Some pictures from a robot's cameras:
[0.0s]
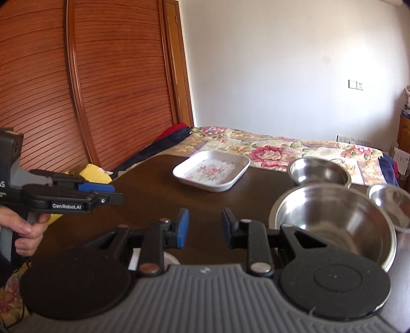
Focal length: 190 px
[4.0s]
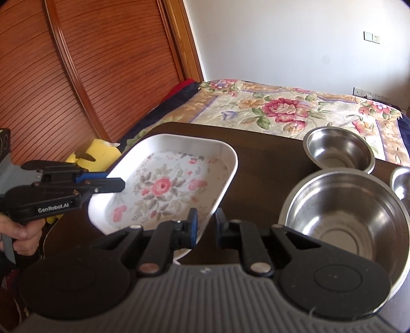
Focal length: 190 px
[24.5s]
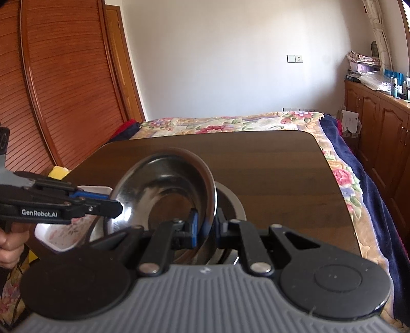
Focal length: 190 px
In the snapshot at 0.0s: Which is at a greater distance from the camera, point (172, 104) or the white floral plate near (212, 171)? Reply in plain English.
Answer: Point (172, 104) is further away.
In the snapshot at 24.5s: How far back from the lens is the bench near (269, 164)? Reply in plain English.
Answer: The bench near (269, 164) sits about 316 millimetres away.
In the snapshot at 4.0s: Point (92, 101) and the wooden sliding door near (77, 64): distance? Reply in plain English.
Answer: About 209 millimetres apart.
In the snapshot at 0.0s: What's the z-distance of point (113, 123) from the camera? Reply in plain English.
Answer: Looks like 890 millimetres.
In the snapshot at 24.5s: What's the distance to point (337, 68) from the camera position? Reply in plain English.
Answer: Around 1413 millimetres.
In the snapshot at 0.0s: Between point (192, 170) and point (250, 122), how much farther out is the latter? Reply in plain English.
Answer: Point (250, 122) sits 1629 millimetres further back.
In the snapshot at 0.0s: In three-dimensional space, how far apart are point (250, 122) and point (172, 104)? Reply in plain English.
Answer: They're about 1067 millimetres apart.
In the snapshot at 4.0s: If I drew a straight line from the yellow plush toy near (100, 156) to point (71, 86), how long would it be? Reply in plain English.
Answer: I'd say 397 millimetres.
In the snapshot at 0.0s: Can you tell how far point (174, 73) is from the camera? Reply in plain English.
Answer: The camera is 1191 millimetres from point (174, 73).
